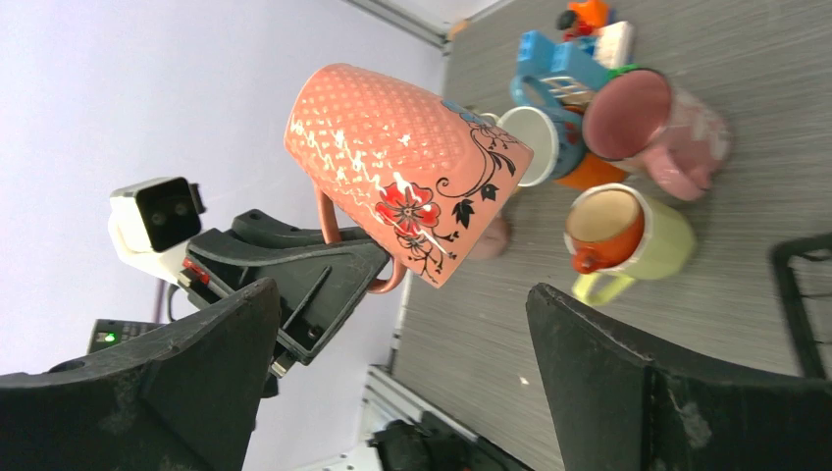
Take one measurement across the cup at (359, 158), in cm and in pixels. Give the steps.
True size: about 10.1 cm
Endpoints: (291, 113), (477, 238)
Size in pixels = sqrt((477 - 291)^2 + (238 - 113)^2) = 224 px
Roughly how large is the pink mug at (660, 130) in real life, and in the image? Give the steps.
True size: about 13.5 cm
Endpoints: (594, 96), (721, 162)
Size in pixels = sqrt((721 - 594)^2 + (162 - 96)^2) = 143 px
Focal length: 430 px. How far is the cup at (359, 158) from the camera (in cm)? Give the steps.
Distance = focal length * true size / size in pixels = 430 * 10.1 / 224 = 19.4 cm
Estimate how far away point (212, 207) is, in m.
0.727
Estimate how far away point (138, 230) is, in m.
0.258
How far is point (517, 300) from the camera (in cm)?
60.3
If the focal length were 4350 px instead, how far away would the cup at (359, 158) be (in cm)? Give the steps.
Distance = focal length * true size / size in pixels = 4350 * 10.1 / 224 = 196.1 cm
